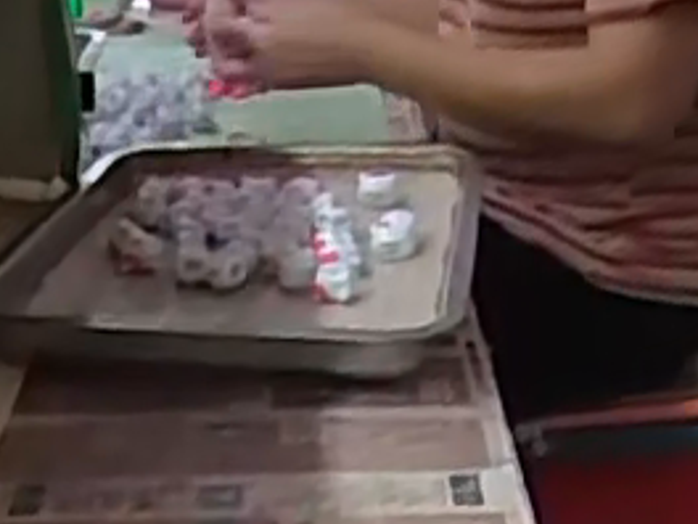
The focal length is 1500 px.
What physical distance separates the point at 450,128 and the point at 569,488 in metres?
0.283

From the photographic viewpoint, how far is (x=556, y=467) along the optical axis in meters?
1.027

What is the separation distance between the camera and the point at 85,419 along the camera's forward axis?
2.236 ft

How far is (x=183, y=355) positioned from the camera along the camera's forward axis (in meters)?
0.675

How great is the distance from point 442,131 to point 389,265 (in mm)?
145

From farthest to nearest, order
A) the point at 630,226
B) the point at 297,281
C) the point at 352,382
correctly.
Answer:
the point at 630,226 → the point at 297,281 → the point at 352,382

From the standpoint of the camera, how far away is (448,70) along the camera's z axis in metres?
0.874

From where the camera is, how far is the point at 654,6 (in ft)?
2.609

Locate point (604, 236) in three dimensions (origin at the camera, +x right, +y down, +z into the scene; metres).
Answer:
(0.156, -0.015, 0.934)

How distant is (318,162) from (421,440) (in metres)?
0.251

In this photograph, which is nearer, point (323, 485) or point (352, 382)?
point (323, 485)

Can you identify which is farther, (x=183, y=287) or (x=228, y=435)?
(x=183, y=287)

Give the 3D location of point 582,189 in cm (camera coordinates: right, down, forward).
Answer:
(14.1, -4.4, 92.2)

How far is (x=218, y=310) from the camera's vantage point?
0.763 m

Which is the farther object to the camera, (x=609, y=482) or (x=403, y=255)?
(x=609, y=482)

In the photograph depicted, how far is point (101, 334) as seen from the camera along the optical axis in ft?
2.233

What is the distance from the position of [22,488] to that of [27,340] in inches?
3.21

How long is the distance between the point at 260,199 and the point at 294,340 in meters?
0.192

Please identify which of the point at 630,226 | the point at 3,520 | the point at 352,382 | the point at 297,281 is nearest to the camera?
the point at 3,520

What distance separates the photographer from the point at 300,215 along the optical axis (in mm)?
821

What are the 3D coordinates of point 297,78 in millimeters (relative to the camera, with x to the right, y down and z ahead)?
(-32, -112, 914)

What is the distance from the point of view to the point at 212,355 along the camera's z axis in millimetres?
676

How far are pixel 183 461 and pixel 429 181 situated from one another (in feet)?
0.916
